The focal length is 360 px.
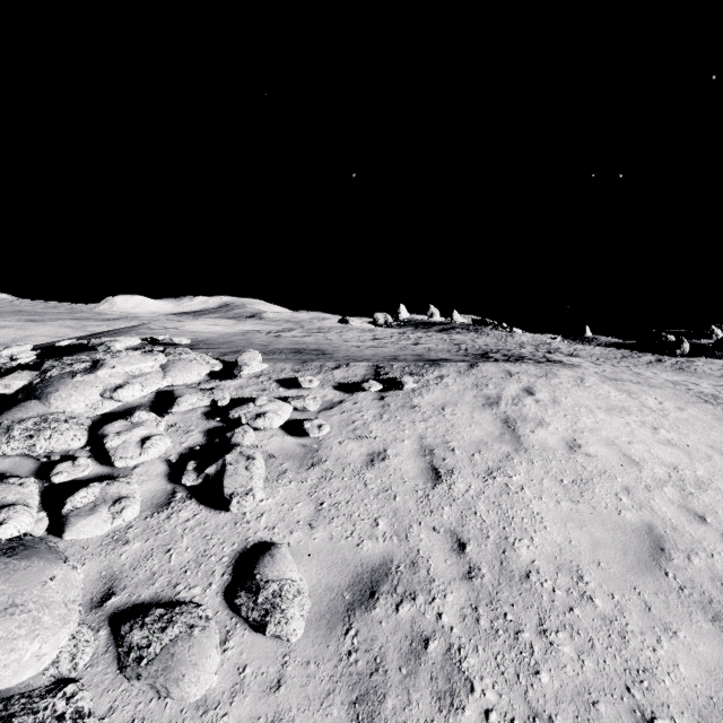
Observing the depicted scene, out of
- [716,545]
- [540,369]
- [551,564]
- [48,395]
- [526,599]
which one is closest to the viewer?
[526,599]

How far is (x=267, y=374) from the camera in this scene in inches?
368

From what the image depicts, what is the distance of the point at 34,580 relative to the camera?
3625 mm

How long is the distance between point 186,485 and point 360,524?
263 cm

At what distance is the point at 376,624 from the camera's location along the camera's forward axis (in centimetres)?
378

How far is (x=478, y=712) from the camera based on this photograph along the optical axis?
10.3ft

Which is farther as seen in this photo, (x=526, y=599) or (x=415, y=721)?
(x=526, y=599)

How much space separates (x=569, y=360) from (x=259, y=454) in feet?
63.4

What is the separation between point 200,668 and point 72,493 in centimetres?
308

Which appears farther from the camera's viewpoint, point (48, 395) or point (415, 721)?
point (48, 395)

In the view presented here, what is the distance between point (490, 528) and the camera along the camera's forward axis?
5.07m

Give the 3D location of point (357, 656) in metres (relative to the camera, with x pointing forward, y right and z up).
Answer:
(3.49, -0.04, -2.85)

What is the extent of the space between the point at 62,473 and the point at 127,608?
263 cm

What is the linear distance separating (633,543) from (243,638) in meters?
5.17

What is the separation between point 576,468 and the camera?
6.61 meters

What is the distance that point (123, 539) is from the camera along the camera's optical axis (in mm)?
4523

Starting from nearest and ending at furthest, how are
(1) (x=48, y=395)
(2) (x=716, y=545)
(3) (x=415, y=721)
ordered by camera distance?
1. (3) (x=415, y=721)
2. (2) (x=716, y=545)
3. (1) (x=48, y=395)

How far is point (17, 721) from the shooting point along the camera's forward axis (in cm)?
277

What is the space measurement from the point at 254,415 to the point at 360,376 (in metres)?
3.51

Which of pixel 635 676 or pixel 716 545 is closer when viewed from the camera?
pixel 635 676

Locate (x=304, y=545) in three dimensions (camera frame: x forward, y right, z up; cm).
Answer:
(461, -73, -234)

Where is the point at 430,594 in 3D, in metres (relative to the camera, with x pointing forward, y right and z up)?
(4.11, 0.79, -2.65)

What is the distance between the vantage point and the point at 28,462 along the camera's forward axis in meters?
5.76
